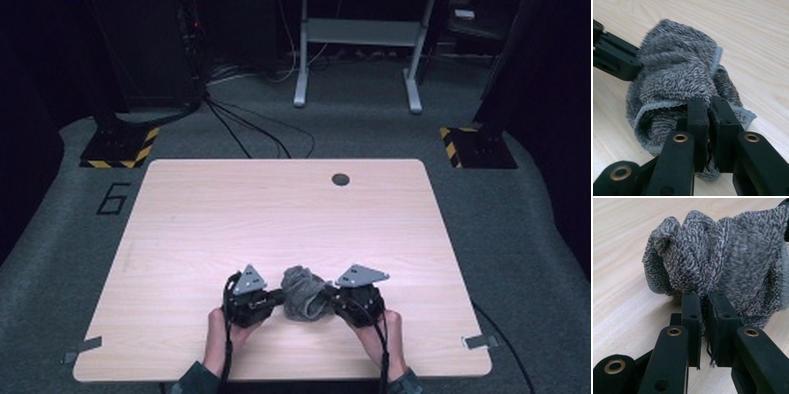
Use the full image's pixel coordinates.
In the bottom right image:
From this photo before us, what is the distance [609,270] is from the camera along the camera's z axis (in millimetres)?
174

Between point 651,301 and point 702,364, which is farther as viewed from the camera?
point 651,301

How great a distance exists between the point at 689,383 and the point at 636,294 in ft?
0.290

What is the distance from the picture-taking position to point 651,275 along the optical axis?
0.126m

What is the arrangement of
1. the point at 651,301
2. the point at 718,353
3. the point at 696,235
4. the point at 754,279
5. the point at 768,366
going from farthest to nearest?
the point at 651,301, the point at 754,279, the point at 696,235, the point at 718,353, the point at 768,366

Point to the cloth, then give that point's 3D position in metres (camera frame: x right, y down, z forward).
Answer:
[718,259], at (0.018, -0.024, 0.118)

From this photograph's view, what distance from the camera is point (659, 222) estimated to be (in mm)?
235

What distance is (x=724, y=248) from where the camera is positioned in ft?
0.387

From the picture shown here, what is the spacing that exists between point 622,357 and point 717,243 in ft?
0.296

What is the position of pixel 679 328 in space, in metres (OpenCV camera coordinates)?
(-0.005, 0.013, 0.073)

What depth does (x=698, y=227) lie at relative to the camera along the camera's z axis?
103mm

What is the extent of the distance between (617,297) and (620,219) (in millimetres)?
124

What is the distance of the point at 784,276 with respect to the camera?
0.401ft

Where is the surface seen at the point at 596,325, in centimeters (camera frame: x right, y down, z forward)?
(-7.6, 2.3, 14.0)

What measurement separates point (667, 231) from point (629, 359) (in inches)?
2.57

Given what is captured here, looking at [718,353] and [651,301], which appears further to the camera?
[651,301]

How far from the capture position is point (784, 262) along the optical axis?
0.122 metres

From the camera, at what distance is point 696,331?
0.077m
